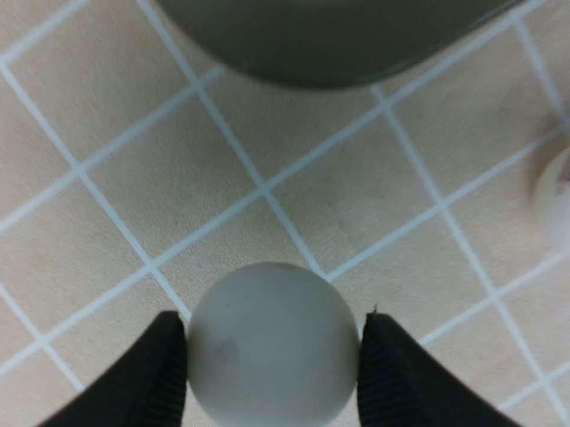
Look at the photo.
Nearer to camera: point x=490, y=272, or point x=379, y=333? Answer: point x=379, y=333
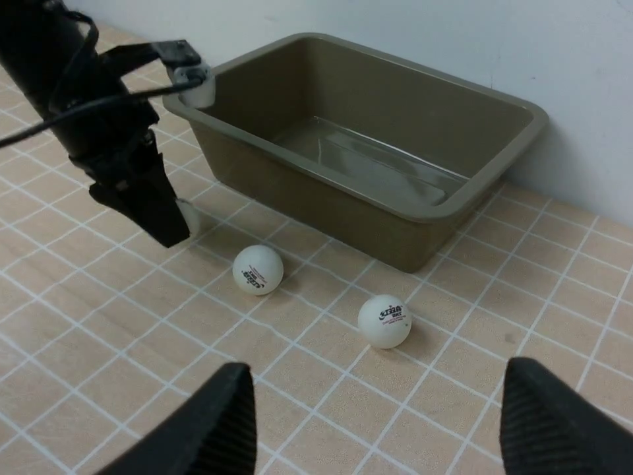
Nearer to camera: point x=75, y=305, or point x=235, y=67? Answer: point x=75, y=305
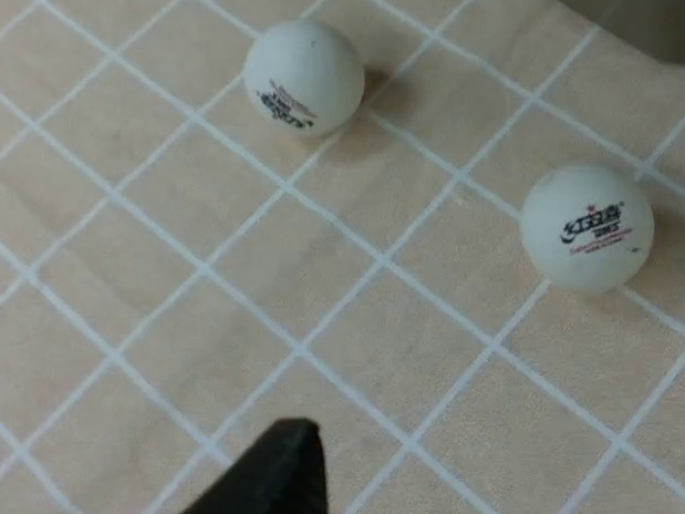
Nearer to camera: point x=634, y=116, or point x=273, y=470? Answer: point x=273, y=470
